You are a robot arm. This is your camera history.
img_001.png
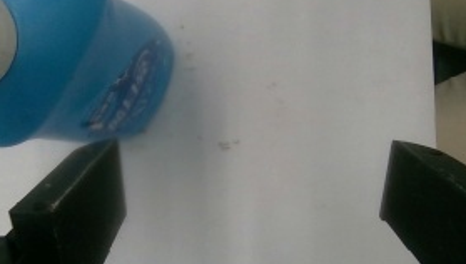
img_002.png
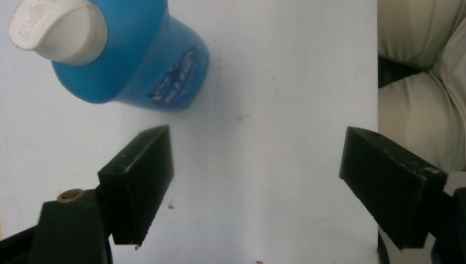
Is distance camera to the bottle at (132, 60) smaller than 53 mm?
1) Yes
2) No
2) No
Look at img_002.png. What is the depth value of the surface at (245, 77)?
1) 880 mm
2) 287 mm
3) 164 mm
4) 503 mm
2) 287 mm
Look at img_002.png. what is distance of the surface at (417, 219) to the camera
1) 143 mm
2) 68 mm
2) 68 mm
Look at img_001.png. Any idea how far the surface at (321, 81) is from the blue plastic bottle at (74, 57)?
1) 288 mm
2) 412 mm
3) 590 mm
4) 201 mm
4) 201 mm
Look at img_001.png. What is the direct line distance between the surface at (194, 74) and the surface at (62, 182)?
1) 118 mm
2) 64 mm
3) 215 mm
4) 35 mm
3) 215 mm
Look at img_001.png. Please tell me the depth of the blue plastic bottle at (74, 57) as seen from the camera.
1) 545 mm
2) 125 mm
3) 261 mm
2) 125 mm
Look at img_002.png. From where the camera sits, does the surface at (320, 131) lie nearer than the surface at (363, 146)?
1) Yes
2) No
2) No
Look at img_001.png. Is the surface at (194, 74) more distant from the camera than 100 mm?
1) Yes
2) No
1) Yes
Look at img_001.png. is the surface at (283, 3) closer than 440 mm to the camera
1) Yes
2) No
1) Yes
